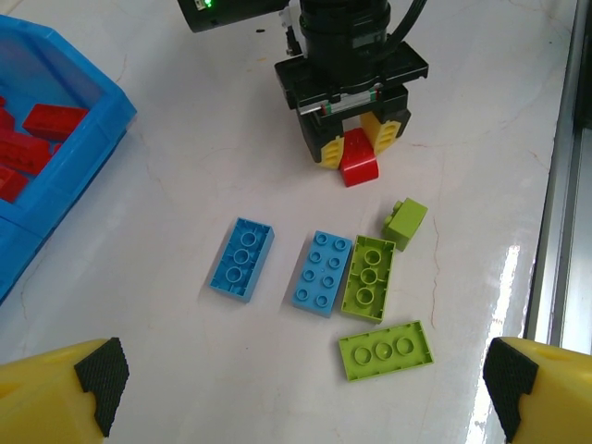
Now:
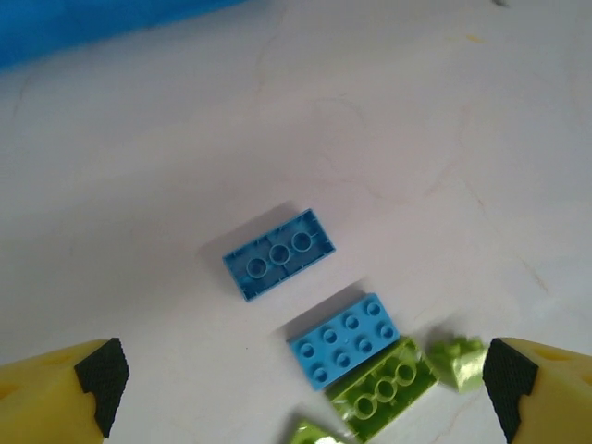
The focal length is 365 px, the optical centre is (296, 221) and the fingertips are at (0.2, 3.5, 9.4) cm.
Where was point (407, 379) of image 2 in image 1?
[377, 260]
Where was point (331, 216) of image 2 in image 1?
[256, 212]
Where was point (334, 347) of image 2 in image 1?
[317, 279]
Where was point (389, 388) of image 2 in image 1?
[371, 271]
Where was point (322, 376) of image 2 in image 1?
[324, 302]
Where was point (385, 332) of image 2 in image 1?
[340, 246]
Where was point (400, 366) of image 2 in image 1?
[367, 255]
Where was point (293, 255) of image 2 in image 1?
[250, 250]
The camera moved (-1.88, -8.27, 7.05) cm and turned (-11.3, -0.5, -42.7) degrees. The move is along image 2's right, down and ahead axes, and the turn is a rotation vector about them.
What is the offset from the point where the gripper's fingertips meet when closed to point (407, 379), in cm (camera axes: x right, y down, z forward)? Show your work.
In image 1: (377, 260)
Lens distortion: small
Corrected for the turn = (377, 260) rotated by (11.3, 0.5, 42.7) degrees = (357, 239)
Disparity in y = 239 - 379 = -140 px
Pixels from centre = 239 - 221 = 18 px
Depth = (focal length * move down - pixels from centre * move ahead) / disparity = (365 * (-8.27) - 18 * 7.05) / (-140) = (-3018.55 - 126.9) / (-140) = -3145.45 / (-140) = 22.5 cm
Right of the camera = (x - centre x) * depth / focal length = (407 - 296) * 22.5 / 365 = 6.8 cm
Down from the camera = (y - centre y) * depth / focal length = (379 - 221) * 22.5 / 365 = 9.7 cm
Offset = (right, down, depth) - fingertips = (6.8, 9.7, 22.5) - (0.2, 3.5, 9.4) = (6.6, 6.2, 13.1) cm
Between the fingers? no
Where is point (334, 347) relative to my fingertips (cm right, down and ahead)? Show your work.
In image 1: (317, 279)
Lens distortion: small
Corrected for the turn = (317, 279) rotated by (11.3, 0.5, 42.7) degrees = (301, 213)
Disparity in y = 213 - 347 = -134 px
Pixels from centre = 213 - 221 = -8 px
Depth = (focal length * move down - pixels from centre * move ahead) / disparity = (365 * (-8.27) - (-8) * 7.05) / (-134) = (-3018.55 - (-56.4)) / (-134) = -2962.15 / (-134) = 22.1 cm
Right of the camera = (x - centre x) * depth / focal length = (334 - 296) * 22.1 / 365 = 2.3 cm
Down from the camera = (y - centre y) * depth / focal length = (347 - 221) * 22.1 / 365 = 7.6 cm
Offset = (right, down, depth) - fingertips = (2.3, 7.6, 22.1) - (0.2, 3.5, 9.4) = (2.1, 4.1, 12.7) cm
Between the fingers? no
